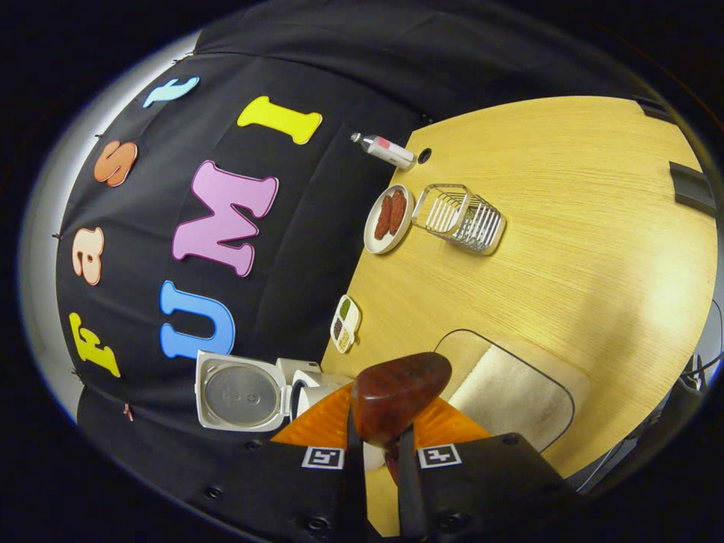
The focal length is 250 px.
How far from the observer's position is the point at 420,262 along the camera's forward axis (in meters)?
0.50

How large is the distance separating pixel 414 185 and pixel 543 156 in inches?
14.68

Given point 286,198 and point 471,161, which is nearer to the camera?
point 471,161

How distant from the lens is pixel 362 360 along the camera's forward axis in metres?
0.58

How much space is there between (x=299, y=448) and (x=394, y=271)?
528 mm

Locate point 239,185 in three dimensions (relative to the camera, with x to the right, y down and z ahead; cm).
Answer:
(-40.7, -32.1, 67.7)

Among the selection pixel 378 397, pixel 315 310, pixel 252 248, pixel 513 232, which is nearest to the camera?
pixel 378 397

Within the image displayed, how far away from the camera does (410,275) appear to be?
0.52 meters

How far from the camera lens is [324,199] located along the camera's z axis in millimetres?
801

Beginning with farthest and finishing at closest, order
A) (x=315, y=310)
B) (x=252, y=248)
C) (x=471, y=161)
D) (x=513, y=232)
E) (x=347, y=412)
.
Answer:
(x=315, y=310), (x=252, y=248), (x=471, y=161), (x=513, y=232), (x=347, y=412)

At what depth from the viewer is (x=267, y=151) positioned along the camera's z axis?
68.6cm

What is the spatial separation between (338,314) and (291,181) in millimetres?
522

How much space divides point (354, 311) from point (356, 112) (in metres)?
0.85

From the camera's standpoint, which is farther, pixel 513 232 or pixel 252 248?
pixel 252 248

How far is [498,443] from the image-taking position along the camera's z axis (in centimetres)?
5.4

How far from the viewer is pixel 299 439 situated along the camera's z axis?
7.2cm

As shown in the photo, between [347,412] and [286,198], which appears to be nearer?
[347,412]

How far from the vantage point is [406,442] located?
0.07m

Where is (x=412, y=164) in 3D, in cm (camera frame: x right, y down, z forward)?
(14.0, -35.4, 62.6)

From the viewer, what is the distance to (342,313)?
2.344 ft

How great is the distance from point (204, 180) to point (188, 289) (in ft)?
1.37

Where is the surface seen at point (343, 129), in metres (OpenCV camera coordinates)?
(-0.079, -0.612, 0.766)

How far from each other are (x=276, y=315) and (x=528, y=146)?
2.950 feet
